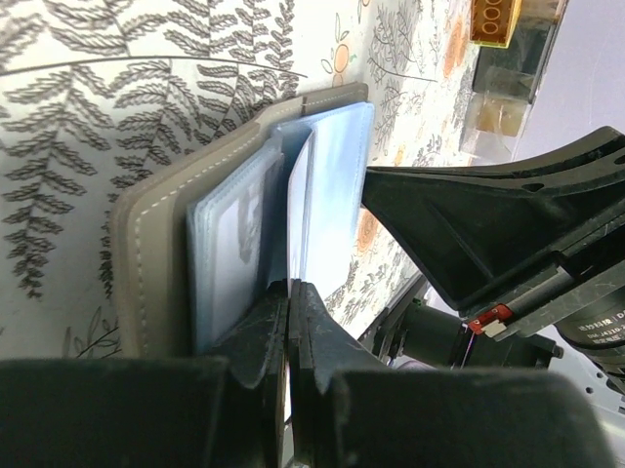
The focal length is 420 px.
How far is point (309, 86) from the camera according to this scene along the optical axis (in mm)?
153

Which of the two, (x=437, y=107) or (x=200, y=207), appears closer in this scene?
(x=200, y=207)

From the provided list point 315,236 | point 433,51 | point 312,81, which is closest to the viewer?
point 312,81

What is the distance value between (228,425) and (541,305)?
18.3cm

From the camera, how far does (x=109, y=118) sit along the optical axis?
0.276 ft

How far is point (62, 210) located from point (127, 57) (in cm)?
3.3

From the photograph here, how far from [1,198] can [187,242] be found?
0.109 ft

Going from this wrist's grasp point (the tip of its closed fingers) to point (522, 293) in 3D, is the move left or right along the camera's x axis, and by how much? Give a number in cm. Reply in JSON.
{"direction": "right", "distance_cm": 10.1}

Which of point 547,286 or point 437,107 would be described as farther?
point 437,107

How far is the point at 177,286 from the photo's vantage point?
0.087 m

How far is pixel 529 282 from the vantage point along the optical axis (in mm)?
184

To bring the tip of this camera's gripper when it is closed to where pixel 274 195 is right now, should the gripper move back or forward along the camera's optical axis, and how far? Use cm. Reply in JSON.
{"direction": "back", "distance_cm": 2.2}

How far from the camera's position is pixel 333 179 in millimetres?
176

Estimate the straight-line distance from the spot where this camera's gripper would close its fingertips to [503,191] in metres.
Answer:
0.105

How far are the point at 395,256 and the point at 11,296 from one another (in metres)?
0.333

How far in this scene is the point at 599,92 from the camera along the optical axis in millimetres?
624

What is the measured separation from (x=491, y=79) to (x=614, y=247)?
0.348m

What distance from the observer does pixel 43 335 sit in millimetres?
84

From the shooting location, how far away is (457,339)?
1.451 ft

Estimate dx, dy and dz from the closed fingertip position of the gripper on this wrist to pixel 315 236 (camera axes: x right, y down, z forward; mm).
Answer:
(9, -19, 27)

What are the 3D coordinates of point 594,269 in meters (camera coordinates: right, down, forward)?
(0.117, 0.015, 0.178)

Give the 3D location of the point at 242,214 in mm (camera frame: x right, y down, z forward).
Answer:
(-17, -5, 102)

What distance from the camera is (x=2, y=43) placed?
63 millimetres

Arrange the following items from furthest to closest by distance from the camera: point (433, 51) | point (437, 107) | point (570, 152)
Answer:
point (437, 107)
point (433, 51)
point (570, 152)

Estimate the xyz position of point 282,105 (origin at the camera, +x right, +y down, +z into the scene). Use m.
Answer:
(-0.010, -0.042, 0.138)

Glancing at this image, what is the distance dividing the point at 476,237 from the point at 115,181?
162 millimetres

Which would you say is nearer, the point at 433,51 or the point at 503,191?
the point at 503,191
